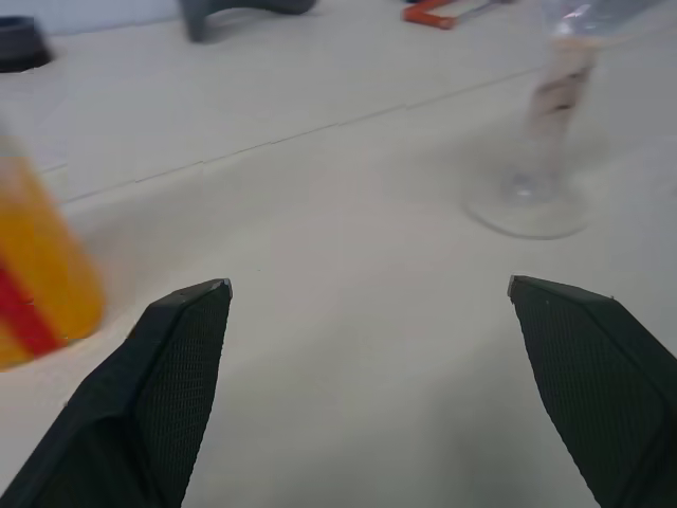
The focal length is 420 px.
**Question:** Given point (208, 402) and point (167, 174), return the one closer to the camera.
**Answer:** point (208, 402)

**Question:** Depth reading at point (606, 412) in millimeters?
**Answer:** 67

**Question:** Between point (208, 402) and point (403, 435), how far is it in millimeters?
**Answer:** 60

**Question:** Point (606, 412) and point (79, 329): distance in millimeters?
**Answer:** 169

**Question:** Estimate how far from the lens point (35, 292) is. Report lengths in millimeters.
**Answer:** 140

